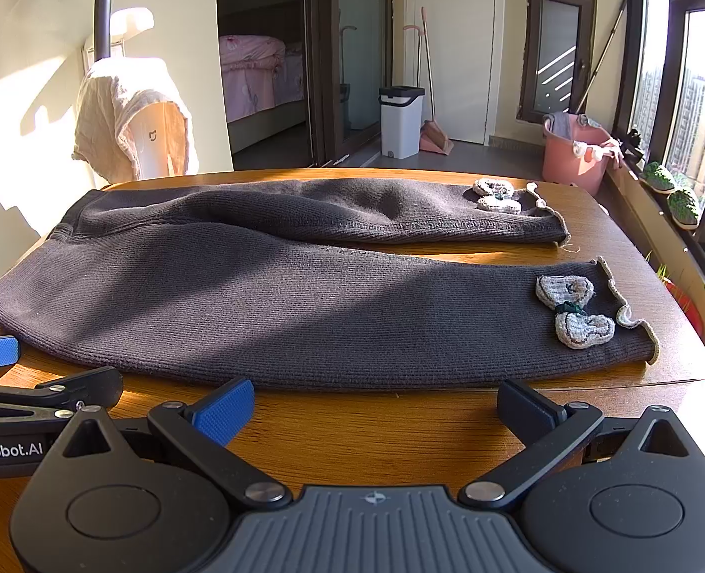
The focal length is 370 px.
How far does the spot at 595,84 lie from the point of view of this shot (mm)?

1703 mm

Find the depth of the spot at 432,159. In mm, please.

1986 mm

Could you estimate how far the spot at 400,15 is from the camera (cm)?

189.9 cm

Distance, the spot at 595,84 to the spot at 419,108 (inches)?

46.4 in

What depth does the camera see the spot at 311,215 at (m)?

0.245 m

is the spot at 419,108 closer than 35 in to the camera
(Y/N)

N

